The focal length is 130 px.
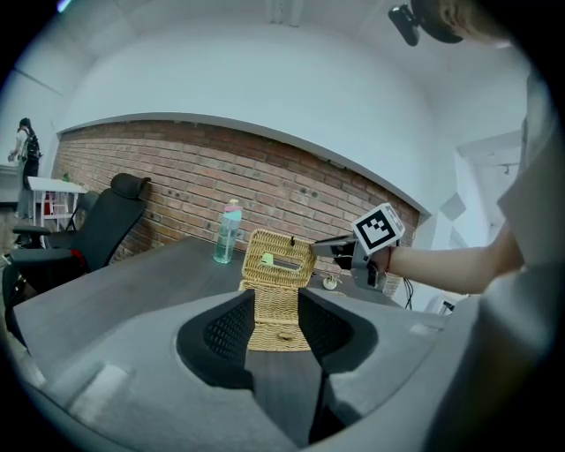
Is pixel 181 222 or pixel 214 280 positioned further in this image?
pixel 181 222

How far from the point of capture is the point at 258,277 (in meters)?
0.320

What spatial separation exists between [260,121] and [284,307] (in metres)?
0.815

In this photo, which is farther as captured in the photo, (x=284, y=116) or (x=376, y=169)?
(x=376, y=169)

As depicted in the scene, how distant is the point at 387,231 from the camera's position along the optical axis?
0.607 ft

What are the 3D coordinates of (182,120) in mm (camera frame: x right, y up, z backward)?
(-629, 662, -595)

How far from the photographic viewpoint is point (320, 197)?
79.4 cm

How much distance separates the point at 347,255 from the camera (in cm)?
25.2

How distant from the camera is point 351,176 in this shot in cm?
80.3

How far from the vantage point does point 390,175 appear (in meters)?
0.696

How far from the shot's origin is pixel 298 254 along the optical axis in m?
0.328

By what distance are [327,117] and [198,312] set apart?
0.916m

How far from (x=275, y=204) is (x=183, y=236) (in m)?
0.609

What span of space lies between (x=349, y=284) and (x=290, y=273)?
1.875 ft

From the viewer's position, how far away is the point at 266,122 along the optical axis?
1.926ft

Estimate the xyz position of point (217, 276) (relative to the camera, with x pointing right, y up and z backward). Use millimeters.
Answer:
(-225, -184, -425)

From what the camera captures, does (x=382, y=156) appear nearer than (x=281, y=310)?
No

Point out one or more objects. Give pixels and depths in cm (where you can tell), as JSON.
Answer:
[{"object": "box", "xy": [275, 335], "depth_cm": 20.7}, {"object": "lid", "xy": [279, 258]}]
